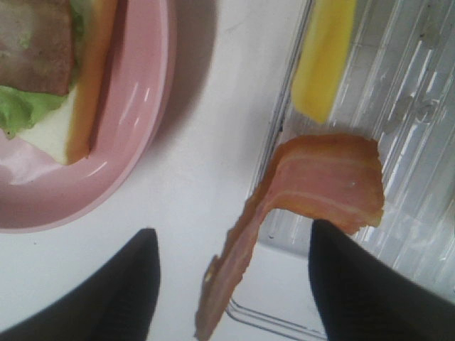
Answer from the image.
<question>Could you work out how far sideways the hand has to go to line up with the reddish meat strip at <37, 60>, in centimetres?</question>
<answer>8.0 cm to the left.</answer>
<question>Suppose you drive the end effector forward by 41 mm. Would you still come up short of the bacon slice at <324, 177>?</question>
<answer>Yep.</answer>
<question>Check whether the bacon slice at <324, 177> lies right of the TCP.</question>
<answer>Yep.</answer>
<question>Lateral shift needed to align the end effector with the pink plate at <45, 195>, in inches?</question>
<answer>3.9 in to the left.</answer>
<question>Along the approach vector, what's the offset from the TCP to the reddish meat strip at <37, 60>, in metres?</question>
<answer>0.057 m.</answer>
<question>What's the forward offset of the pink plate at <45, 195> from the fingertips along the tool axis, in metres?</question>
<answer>0.079 m.</answer>
